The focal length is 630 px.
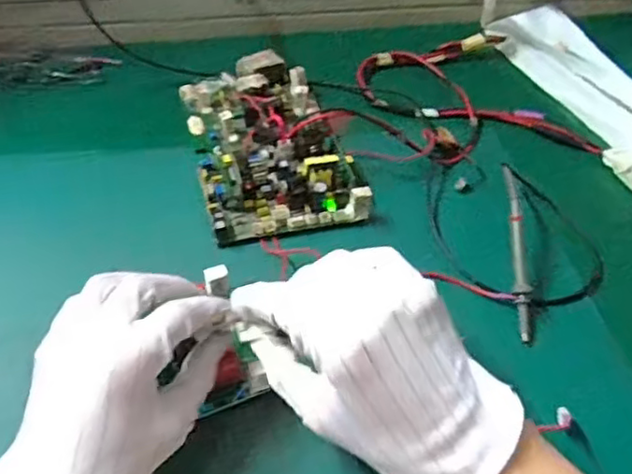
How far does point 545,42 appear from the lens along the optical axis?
69.1 cm

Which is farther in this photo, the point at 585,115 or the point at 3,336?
the point at 585,115

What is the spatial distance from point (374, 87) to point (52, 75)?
31.2 centimetres

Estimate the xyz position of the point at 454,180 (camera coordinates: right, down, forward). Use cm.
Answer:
(11.7, -4.8, 54.2)

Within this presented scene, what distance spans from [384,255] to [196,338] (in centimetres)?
11.4

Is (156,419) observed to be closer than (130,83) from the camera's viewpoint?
Yes

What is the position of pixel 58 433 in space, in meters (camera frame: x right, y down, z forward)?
(-0.131, 0.100, 0.312)

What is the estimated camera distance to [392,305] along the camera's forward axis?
0.31 meters

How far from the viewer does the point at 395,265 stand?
0.35 metres

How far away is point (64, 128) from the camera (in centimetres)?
55.3

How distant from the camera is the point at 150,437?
1.046 ft

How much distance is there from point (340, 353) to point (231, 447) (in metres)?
0.13

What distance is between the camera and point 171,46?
62.2 cm

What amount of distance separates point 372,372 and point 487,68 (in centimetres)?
48.0

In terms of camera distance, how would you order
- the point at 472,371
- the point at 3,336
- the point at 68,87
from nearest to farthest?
the point at 472,371 < the point at 3,336 < the point at 68,87

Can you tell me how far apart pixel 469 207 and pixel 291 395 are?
0.27m

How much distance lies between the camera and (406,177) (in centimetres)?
52.6

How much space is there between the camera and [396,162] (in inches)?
20.93

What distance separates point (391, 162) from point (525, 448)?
27.2 cm

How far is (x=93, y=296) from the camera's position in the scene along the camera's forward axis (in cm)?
34.0

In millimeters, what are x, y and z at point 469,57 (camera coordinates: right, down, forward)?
(167, -197, 693)

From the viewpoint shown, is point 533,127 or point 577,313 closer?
point 577,313

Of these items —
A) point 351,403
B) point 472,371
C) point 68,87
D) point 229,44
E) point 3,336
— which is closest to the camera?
point 351,403
